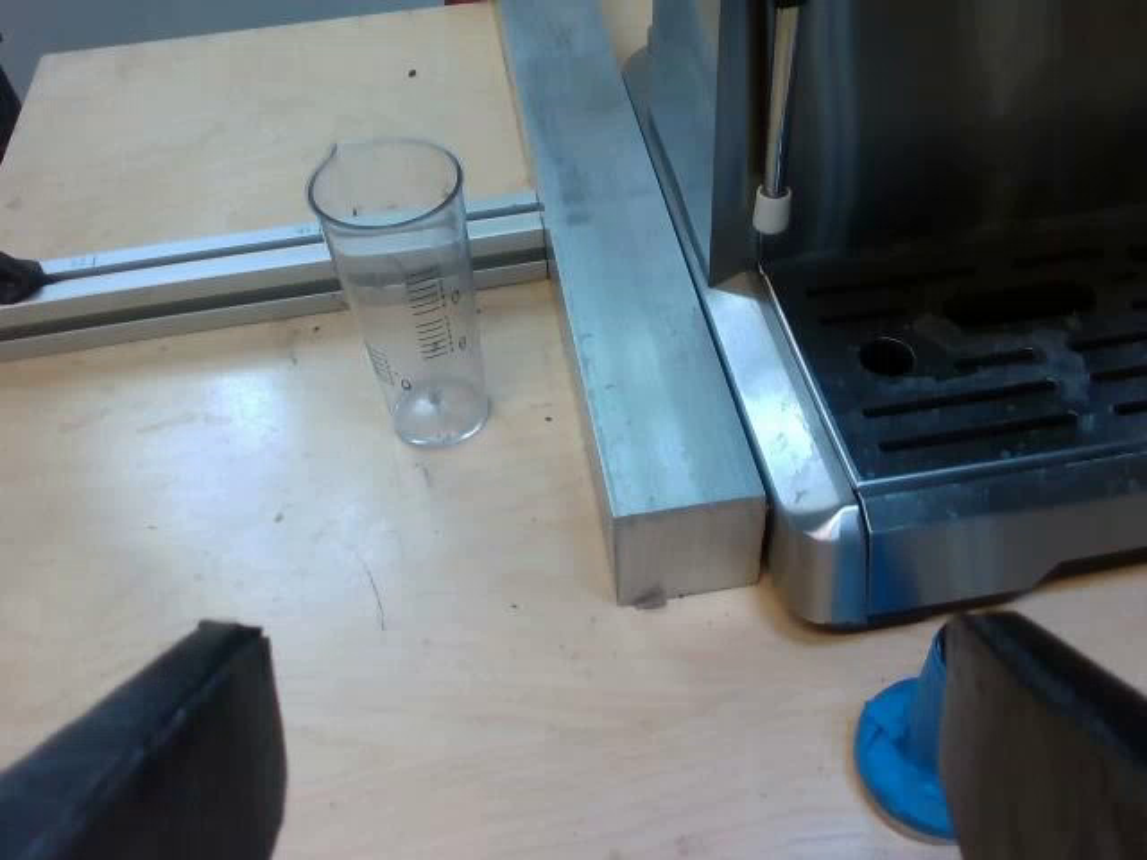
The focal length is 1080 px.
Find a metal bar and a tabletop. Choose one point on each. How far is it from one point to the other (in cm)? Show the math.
Metal bar: at (619, 323), depth: about 40.7 cm
Tabletop: at (178, 536), depth: about 41.7 cm
Offset in the image plane: about 18.6 cm
Depth offset = 41.7 - 40.7 = 1.0 cm
Distance = sqrt(offset in the image plane^2 + depth offset^2) = sqrt(18.6^2 + 1.0^2) = 18.6 cm
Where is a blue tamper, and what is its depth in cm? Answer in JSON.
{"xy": [902, 748], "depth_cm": 32.1}
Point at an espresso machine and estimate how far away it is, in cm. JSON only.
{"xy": [932, 144], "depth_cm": 38.8}
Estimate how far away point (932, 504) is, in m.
0.338
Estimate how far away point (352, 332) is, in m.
0.489
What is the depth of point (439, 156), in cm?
37.8
